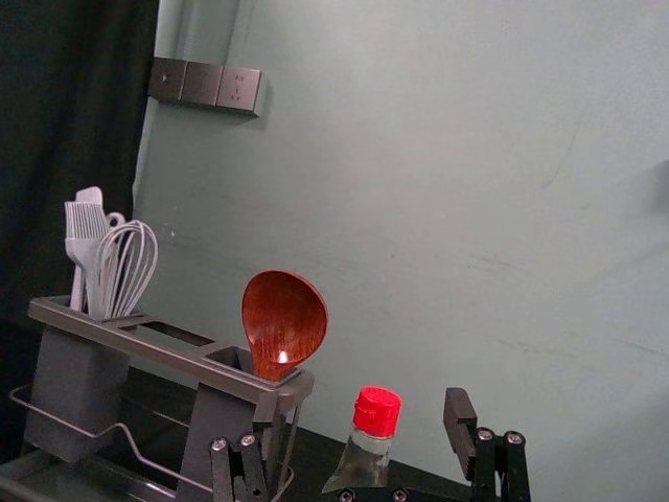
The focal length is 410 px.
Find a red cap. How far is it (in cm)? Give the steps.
Pixel: (377, 405)
Opposite edges: (371, 435), (381, 388)
Span in pixels = √((381 - 371)² + (435 - 388)²) = 48 px
Physical span ≈ 3.0 cm
Distance = focal length × physical span / span in pixels = 410 × 3.0 / 48 = 25.6 cm
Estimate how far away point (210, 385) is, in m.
0.28
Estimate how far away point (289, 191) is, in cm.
88.0
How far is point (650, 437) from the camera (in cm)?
72.9
